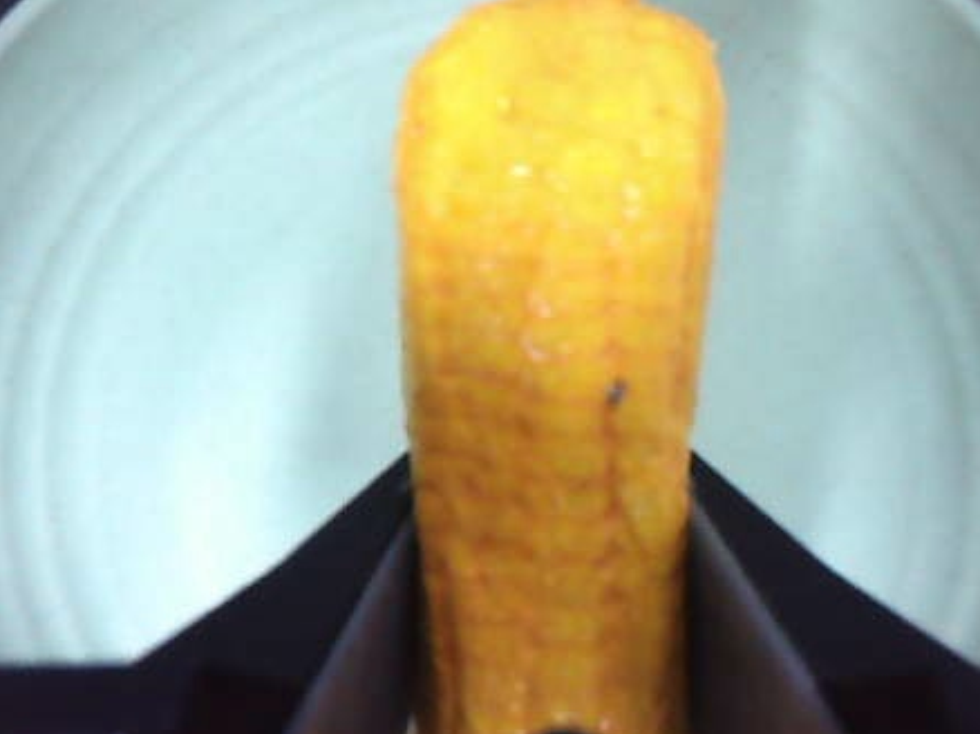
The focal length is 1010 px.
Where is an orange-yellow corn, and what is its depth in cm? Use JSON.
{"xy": [560, 135], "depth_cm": 9.4}
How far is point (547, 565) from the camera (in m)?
0.10
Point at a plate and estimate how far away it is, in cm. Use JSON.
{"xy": [112, 377], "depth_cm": 17.1}
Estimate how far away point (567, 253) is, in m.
0.09
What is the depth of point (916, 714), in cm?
6.3
